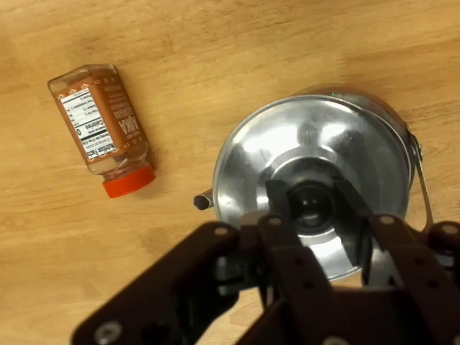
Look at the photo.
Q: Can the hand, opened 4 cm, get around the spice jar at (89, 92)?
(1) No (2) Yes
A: (1)
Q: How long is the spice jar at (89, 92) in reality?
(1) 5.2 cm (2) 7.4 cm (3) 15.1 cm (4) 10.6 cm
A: (4)
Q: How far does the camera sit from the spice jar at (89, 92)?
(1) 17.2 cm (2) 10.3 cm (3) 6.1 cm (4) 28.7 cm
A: (4)
